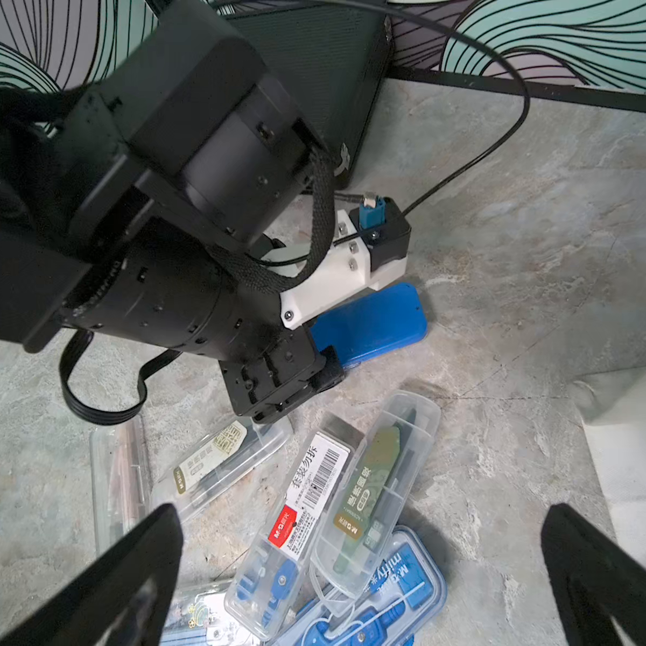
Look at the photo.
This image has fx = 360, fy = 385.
Prompt: Am I right that the barcode label at (326, 456) is wider than 0.01 m?
Response: yes

Prompt: How much distance separates the camera from the barcode label at (326, 456)? Answer in a sentence.
Response: Looking through the camera, the barcode label at (326, 456) is about 0.278 m away.

Prompt: Checking: how far is the blue case at (376, 324) from my camera right now? Answer in a sentence.
Response: The blue case at (376, 324) lies at roughly 0.310 m from the camera.

